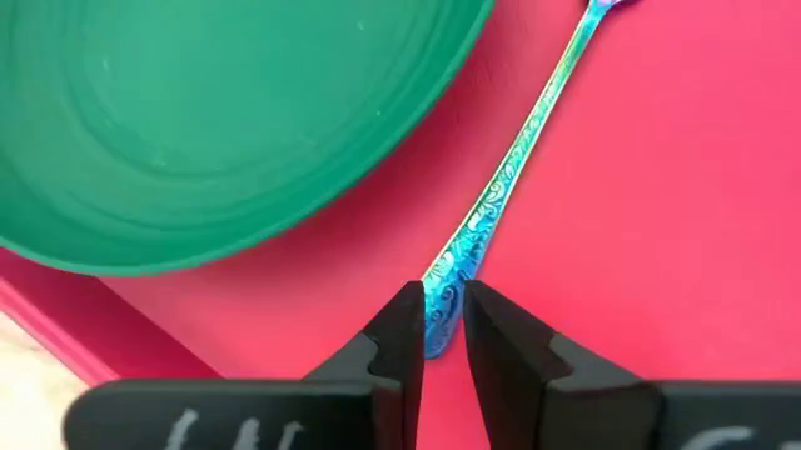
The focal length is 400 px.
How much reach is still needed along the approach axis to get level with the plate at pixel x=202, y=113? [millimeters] 70
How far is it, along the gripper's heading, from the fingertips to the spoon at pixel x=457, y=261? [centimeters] 2.5
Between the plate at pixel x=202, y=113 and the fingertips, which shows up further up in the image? the plate at pixel x=202, y=113
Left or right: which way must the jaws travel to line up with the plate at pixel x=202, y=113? left
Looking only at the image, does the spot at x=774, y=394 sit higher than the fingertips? no
